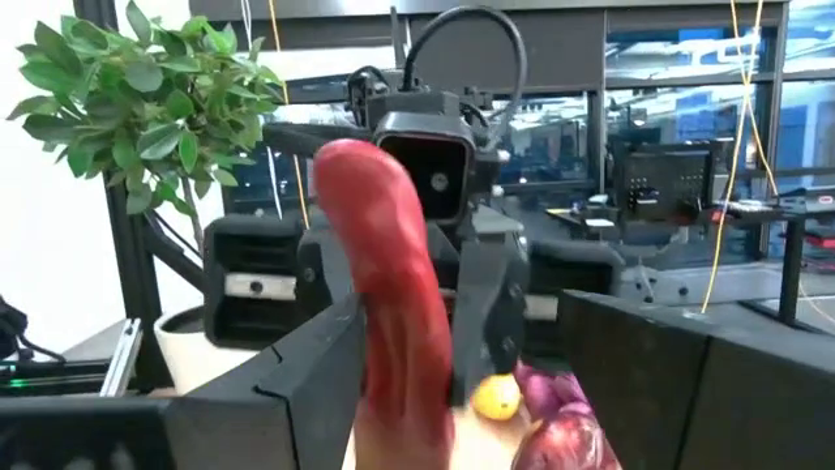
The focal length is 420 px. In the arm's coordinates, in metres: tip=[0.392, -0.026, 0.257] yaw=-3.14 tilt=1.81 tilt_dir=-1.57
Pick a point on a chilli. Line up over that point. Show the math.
Chilli: pixel (390, 300)
Where the gripper would land: (467, 381)
Error right in the picture ≈ -0.019 m
Error up in the picture ≈ 0.002 m
Picture right, in the arm's axes = (cos(yaw), sin(yaw)) = (cos(-3.14), sin(-3.14)) = (-1.000, -0.002)
Picture up, in the arm's axes = (-sin(yaw), cos(yaw)) = (0.002, -1.000)
Move = error right × picture right + error up × picture up = -0.019 × (-1.000, -0.002) + 0.002 × (0.002, -1.000) = (0.019, -0.002) m
New position = tip + move = (0.392, -0.026) + (0.019, -0.002) = (0.411, -0.028) m
Distance to move = √(0.019² + (-0.002)²) = 0.019 m
Lined up before the move (within 0.02 m)? 0.019 < 0.02, so yes
